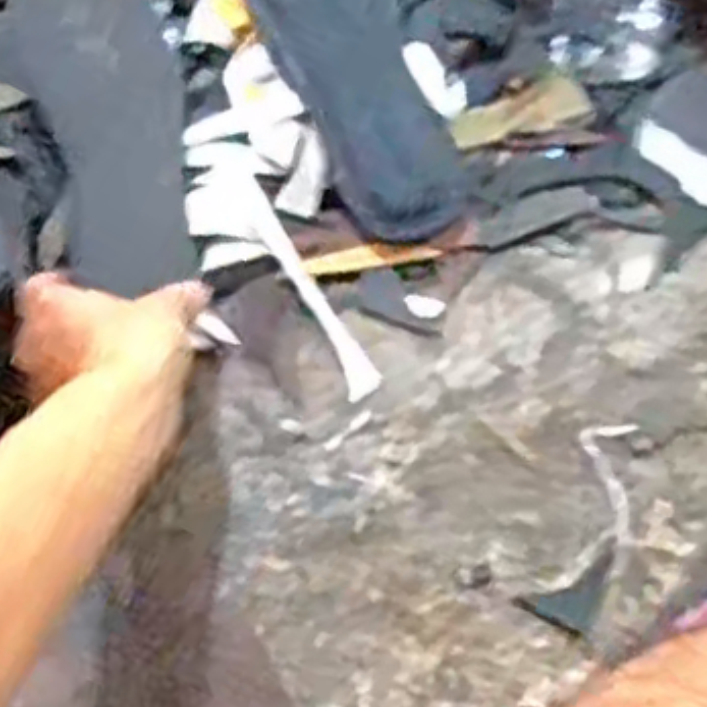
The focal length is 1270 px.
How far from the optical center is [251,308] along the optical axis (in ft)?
2.238

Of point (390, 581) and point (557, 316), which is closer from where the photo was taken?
point (390, 581)

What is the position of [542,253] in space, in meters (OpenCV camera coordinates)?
(0.102, -0.054, 0.693)

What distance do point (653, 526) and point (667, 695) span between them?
24.9 cm

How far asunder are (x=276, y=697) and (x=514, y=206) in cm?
29.9

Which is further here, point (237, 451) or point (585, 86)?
point (585, 86)

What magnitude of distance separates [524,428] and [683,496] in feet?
0.267

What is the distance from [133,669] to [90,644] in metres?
0.022

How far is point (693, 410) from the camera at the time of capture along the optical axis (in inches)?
24.68

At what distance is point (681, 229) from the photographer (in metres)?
0.687

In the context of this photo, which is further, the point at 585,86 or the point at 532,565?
the point at 585,86

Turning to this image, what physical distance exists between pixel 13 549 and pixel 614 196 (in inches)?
16.42

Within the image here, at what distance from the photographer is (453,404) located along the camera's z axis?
63.3 cm

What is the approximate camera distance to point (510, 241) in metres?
0.699

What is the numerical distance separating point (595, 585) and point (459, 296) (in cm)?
16.6

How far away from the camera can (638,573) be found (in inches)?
23.99

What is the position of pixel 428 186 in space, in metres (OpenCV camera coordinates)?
(0.041, -0.093, 0.707)

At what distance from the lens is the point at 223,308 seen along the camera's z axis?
2.235ft

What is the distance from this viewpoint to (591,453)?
2.039 ft

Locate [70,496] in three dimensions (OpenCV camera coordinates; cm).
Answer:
(-9.9, 5.0, 44.2)

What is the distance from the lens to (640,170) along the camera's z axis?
709 millimetres
